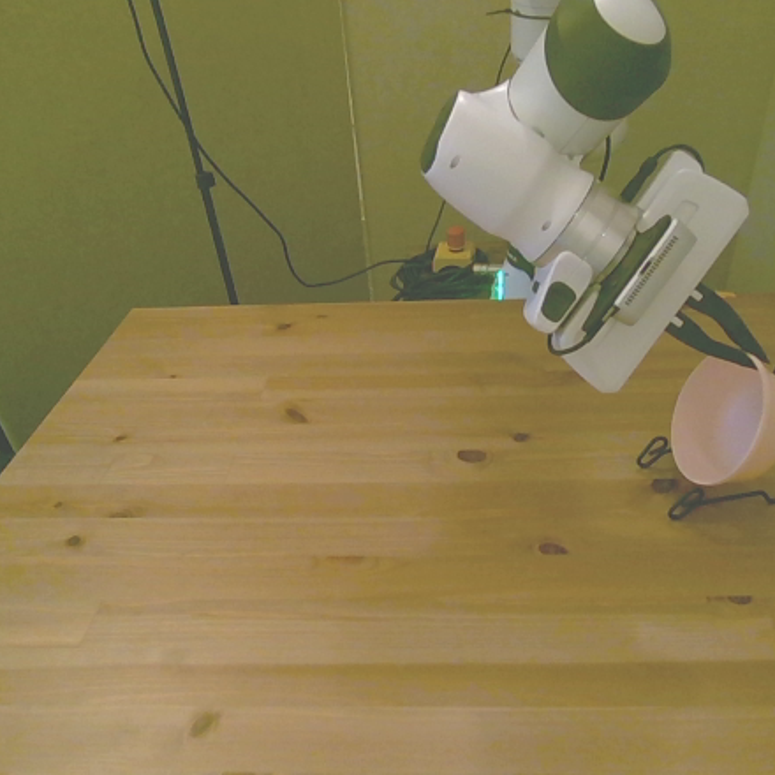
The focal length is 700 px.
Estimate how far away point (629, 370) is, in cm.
59.0
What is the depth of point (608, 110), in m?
0.528
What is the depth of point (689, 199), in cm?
56.7
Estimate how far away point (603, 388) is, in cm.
59.0
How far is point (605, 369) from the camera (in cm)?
58.9
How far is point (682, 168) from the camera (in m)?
0.563
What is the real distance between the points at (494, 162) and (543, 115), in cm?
6.4
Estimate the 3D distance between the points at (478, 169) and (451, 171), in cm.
2.1
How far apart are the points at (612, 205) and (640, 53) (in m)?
0.111
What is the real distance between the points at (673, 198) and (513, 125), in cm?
14.3
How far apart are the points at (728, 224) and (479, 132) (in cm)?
21.7
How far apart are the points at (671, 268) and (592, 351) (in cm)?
9.3
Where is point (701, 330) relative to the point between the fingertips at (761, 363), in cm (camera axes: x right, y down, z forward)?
-5.9, -2.9, -1.7
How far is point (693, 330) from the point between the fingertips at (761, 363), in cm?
7.4
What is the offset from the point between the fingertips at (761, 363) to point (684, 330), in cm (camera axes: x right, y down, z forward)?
-7.4, -2.9, -1.7
